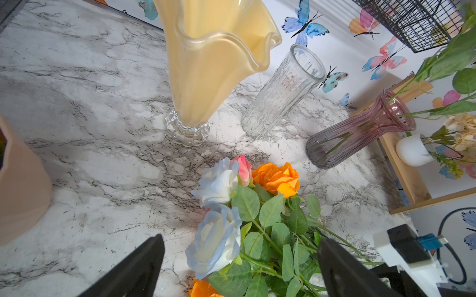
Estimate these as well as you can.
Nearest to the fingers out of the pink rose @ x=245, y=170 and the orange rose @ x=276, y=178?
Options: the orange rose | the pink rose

the pink rose

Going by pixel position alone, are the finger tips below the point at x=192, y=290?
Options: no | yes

no

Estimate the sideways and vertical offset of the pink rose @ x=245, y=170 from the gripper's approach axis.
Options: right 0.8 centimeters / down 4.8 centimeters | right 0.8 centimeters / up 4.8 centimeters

right 0.8 centimeters / down 4.8 centimeters

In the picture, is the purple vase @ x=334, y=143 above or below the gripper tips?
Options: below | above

above

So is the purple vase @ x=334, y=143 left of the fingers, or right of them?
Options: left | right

right

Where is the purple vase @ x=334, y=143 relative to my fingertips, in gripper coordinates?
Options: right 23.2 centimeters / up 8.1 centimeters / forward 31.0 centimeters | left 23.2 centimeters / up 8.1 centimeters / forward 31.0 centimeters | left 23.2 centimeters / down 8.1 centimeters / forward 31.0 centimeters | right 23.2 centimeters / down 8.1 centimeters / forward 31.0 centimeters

right 23.2 centimeters / down 8.1 centimeters / forward 31.0 centimeters

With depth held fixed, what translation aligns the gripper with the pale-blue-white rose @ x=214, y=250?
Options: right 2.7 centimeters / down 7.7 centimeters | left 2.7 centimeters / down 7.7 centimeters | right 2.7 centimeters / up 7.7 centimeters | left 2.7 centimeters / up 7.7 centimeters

left 2.7 centimeters / down 7.7 centimeters

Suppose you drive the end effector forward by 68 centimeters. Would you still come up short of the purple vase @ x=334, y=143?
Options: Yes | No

No

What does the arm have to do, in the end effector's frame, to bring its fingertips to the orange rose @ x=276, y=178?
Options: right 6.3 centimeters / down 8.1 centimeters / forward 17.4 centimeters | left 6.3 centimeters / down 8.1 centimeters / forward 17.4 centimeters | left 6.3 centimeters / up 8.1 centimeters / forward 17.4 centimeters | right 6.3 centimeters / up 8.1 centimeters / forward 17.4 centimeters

right 6.3 centimeters / down 8.1 centimeters / forward 17.4 centimeters

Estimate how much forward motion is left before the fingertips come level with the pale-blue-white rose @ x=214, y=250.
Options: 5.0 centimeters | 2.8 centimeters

5.0 centimeters

